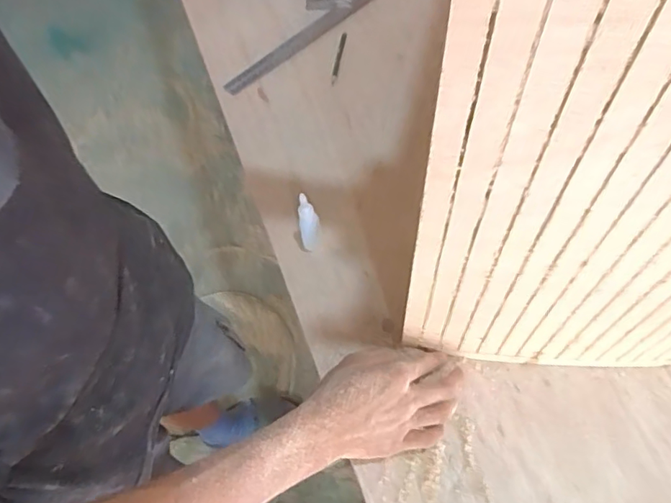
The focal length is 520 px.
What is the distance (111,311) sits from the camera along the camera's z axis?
0.406 m

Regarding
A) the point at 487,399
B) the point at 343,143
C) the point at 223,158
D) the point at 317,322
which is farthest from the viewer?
the point at 223,158

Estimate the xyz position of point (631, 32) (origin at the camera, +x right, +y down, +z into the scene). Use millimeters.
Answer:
(114, -83, 205)

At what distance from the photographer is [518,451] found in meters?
0.484

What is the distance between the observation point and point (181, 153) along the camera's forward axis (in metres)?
1.760

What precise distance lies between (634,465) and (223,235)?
1339 millimetres

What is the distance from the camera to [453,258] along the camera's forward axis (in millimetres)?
369

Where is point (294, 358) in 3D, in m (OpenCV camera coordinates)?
(-0.106, 0.283, 1.361)

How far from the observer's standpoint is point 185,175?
5.712ft

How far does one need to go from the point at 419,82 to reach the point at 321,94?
0.137 m

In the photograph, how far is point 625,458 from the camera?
472 mm

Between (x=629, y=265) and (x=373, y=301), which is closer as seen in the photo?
(x=629, y=265)

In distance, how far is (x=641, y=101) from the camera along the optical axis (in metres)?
0.231

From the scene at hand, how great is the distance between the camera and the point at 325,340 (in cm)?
55.9

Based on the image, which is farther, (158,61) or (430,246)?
(158,61)

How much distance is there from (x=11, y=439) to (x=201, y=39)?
0.623 metres

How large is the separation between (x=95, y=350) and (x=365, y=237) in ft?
1.081

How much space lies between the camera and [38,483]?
0.394m

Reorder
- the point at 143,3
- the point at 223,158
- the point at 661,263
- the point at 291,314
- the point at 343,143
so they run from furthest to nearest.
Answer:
the point at 143,3 → the point at 223,158 → the point at 291,314 → the point at 343,143 → the point at 661,263

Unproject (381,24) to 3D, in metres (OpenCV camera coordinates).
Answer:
(0.068, -0.330, 0.794)

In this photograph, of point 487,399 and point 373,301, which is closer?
point 487,399

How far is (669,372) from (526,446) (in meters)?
0.172

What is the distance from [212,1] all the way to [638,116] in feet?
2.500
